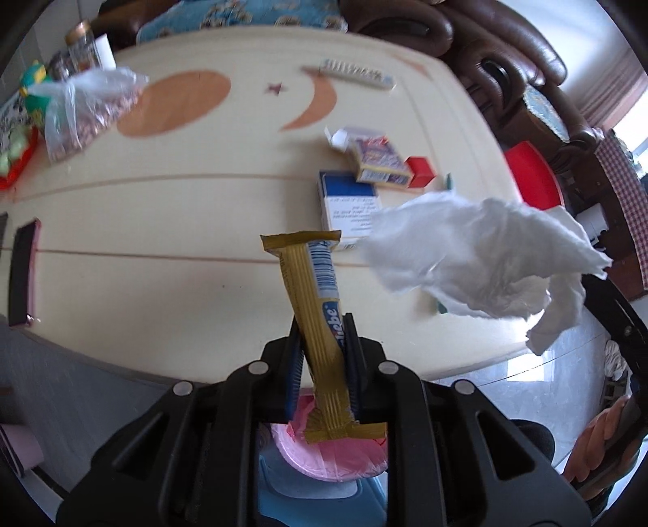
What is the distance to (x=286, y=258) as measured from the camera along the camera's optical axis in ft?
0.370

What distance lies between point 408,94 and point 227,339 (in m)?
0.507

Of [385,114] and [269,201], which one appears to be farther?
[385,114]

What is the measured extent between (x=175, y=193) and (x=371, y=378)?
27.6cm

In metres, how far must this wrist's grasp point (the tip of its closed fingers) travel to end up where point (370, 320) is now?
0.118

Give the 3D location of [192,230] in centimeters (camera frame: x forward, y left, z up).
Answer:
(23.3, 13.7, 3.1)

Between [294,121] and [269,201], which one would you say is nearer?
[269,201]

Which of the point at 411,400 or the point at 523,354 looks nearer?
the point at 411,400

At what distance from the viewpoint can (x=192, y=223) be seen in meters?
0.235

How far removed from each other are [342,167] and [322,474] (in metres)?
0.506

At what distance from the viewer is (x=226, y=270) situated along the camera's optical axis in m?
0.227

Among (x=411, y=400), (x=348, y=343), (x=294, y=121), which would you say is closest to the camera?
(x=411, y=400)

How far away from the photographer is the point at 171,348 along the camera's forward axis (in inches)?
7.60

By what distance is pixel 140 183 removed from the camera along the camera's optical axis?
0.781 ft

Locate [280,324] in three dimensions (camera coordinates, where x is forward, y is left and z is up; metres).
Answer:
(0.221, 0.040, -0.058)

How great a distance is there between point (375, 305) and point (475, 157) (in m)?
0.344

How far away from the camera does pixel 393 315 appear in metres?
0.242

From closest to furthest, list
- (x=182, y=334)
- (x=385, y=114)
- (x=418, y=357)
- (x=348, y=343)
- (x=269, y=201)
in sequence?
(x=348, y=343)
(x=182, y=334)
(x=418, y=357)
(x=269, y=201)
(x=385, y=114)

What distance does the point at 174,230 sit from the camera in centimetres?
22.9

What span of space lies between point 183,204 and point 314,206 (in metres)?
0.148

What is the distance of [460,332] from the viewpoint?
0.818 ft

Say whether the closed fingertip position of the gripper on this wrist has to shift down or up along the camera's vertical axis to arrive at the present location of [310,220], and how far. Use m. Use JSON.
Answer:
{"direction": "up", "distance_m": 0.077}

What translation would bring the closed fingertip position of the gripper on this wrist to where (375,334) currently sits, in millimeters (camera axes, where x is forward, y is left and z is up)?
(102, -51, -37)

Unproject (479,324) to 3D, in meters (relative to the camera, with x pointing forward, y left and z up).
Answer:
(0.257, -0.191, -0.079)

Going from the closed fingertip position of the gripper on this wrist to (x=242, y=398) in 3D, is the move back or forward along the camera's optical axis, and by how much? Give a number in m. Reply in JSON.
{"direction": "back", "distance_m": 0.067}

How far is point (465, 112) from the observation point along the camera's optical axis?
419 mm

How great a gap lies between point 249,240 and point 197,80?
34.8 cm
